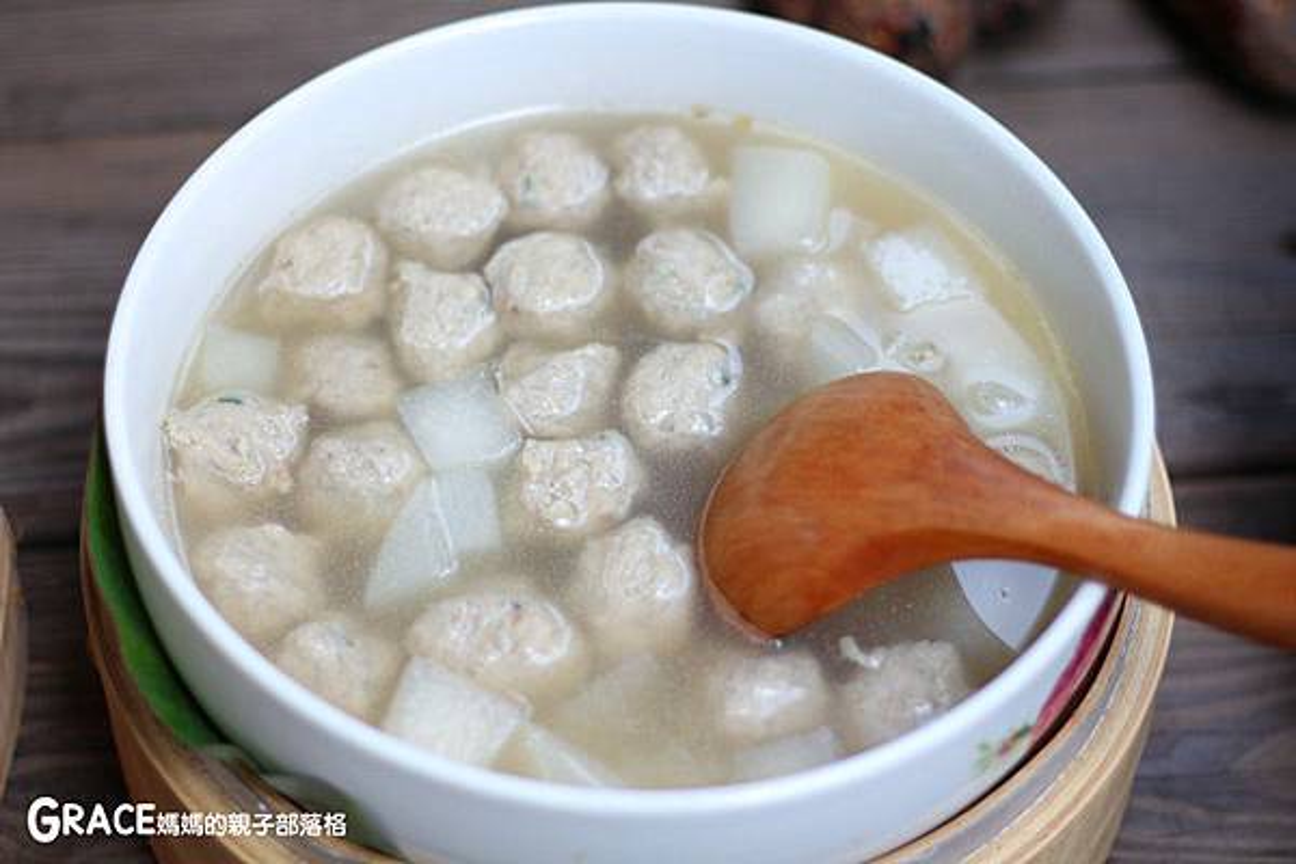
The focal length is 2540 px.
Between the meatball at <502, 640> and pixel <1171, 189>, the one that comes first in depth is the meatball at <502, 640>.
The white radish cube at <452, 713> is at a depth of 501 mm.
The distance from pixel <523, 232> to the meatball at <502, 640> is 129 mm.
Pixel <690, 132> sits 624 mm from the camera.
The estimated depth of pixel <523, 232> from the camera is 607 mm.
